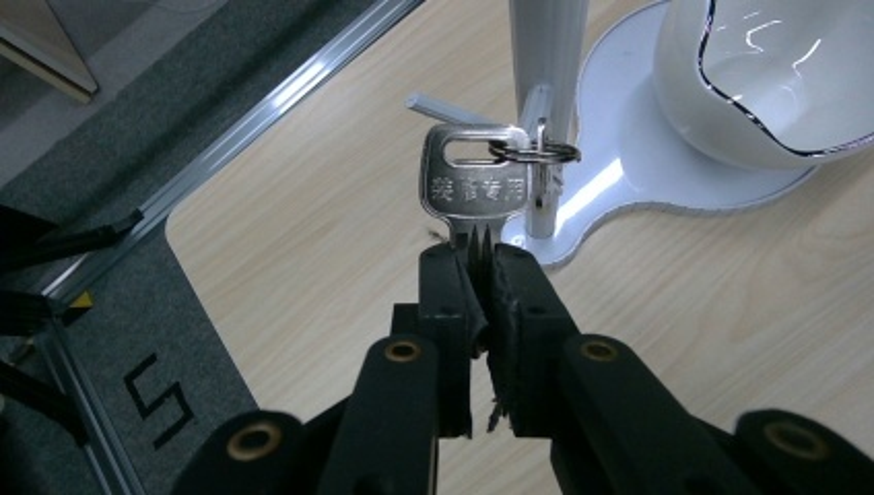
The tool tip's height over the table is 210 millimetres.
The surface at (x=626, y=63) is 20 millimetres above the table.
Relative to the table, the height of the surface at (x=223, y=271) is 0 millimetres.
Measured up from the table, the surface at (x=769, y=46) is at 37 millimetres.
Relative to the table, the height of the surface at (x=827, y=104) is 34 millimetres.
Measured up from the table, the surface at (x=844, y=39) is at 51 millimetres.
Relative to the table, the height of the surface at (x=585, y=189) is 17 millimetres.
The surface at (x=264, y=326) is 0 millimetres above the table.
